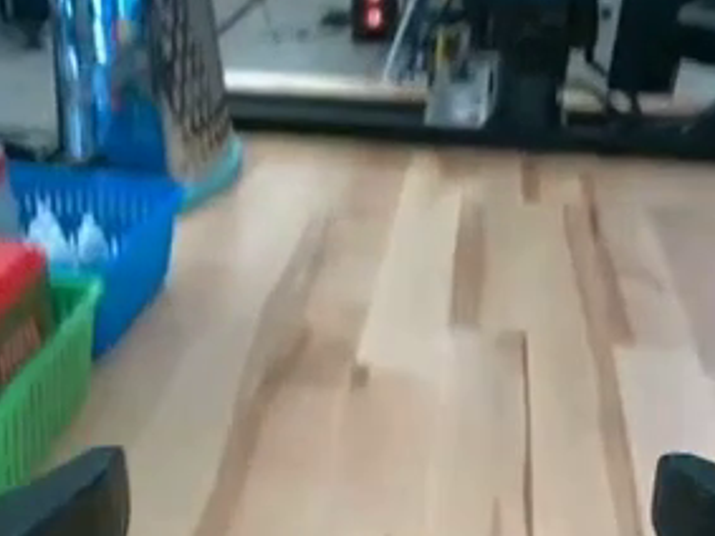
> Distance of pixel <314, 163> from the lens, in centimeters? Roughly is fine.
66
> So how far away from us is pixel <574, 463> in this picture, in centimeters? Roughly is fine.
36
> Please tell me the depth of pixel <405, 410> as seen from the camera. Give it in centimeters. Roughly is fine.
39
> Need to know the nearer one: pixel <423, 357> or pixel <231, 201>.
pixel <423, 357>
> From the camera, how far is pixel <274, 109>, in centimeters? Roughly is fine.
73
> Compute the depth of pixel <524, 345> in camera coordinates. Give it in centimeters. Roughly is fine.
44
